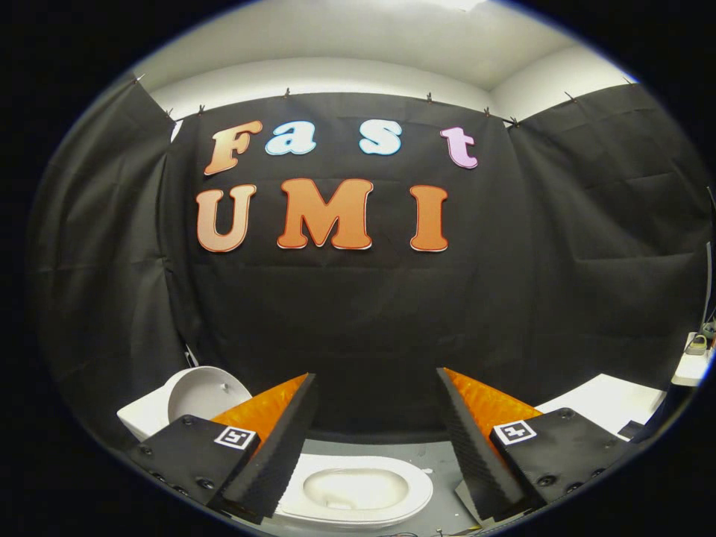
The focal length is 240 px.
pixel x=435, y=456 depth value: 88 cm
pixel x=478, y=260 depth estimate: 104 cm
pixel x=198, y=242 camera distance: 103 cm
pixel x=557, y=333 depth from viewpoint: 86 cm
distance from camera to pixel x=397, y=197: 105 cm
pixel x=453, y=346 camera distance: 102 cm
